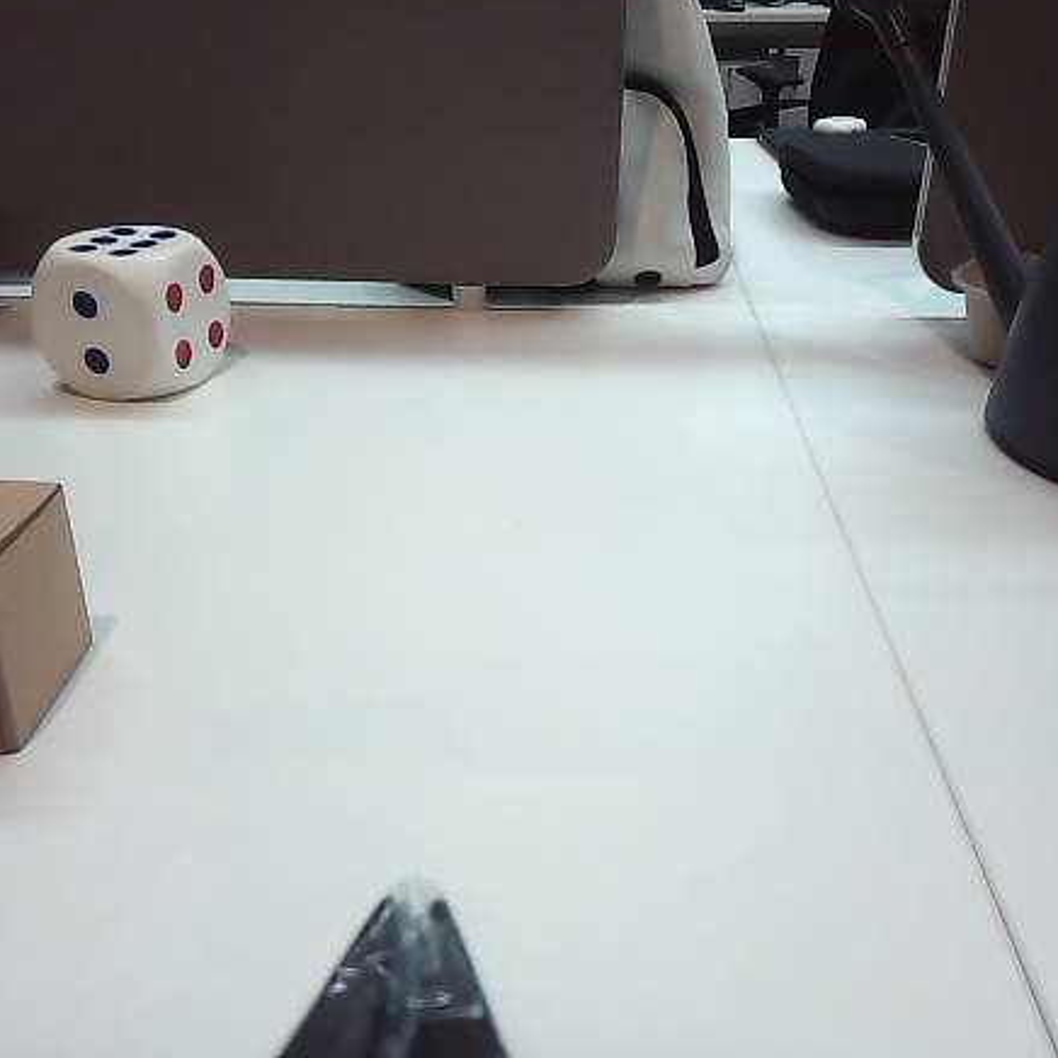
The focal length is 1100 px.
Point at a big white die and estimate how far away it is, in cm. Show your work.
Position in the image: (127, 311)
Edges: (131, 226), (131, 399)
Apparent size = 399 − 226 = 173 px
Real size ≈ 10.1 cm
Distance from the camera = focal length × real size ÷ apparent size = 1100 × 10.1 ÷ 173 = 64.2 cm
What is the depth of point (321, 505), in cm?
51.3
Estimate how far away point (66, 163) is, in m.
0.73
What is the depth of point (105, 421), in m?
0.60
